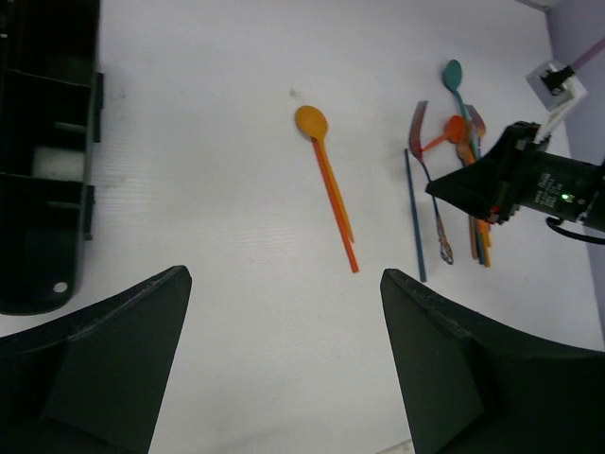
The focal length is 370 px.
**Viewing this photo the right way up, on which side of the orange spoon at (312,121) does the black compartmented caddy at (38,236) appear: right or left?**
Left.

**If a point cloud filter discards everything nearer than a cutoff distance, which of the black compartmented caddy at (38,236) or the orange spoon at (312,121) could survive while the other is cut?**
The orange spoon.

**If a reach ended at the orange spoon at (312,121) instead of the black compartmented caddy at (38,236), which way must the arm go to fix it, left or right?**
Left.

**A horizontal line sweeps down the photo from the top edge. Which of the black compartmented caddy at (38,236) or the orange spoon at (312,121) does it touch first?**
The orange spoon.

